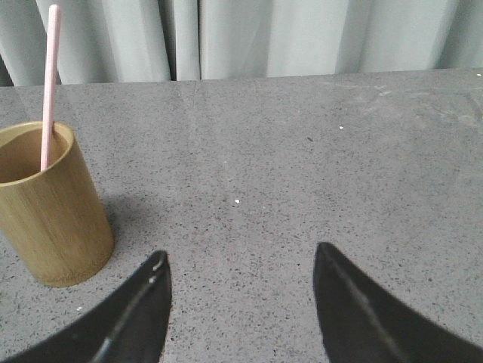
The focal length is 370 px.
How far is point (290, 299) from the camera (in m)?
0.329
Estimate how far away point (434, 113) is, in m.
0.549
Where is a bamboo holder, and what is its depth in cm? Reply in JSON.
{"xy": [54, 223], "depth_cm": 29.0}
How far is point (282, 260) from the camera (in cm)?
36.0
